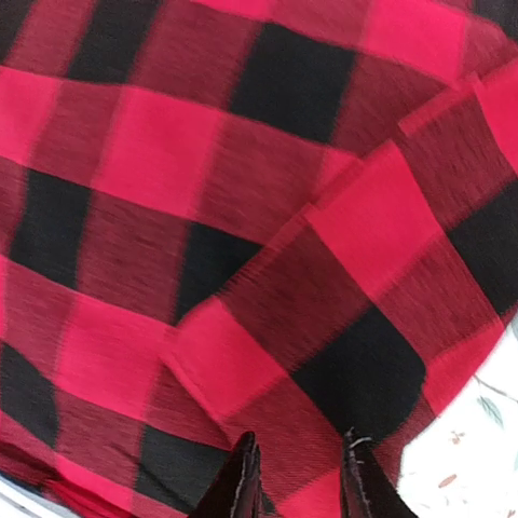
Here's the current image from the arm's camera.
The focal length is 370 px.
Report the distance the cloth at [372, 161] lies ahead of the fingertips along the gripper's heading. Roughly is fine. ~7 cm
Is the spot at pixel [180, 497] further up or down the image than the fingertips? down
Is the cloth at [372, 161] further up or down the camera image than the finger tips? up
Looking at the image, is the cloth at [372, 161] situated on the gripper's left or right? right
